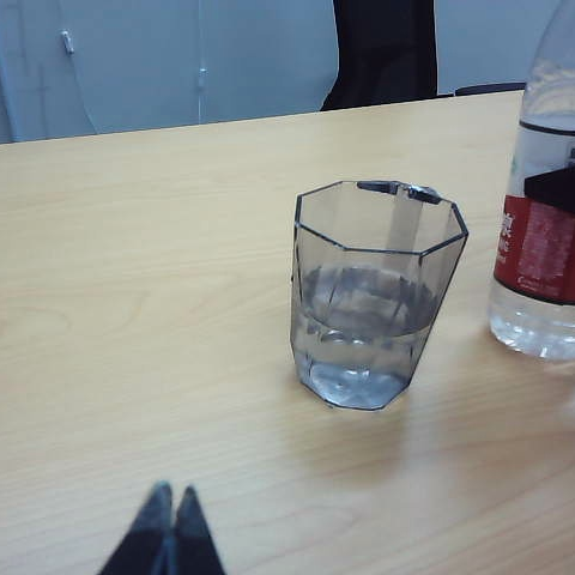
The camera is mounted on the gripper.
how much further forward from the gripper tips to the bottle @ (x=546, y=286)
Approximately 7.4in.

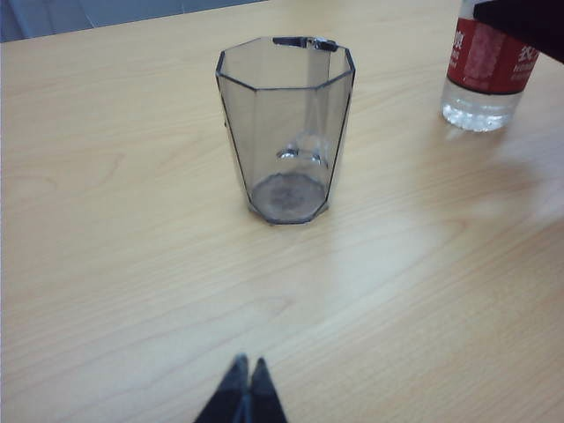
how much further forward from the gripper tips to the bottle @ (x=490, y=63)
Approximately 10.8in.

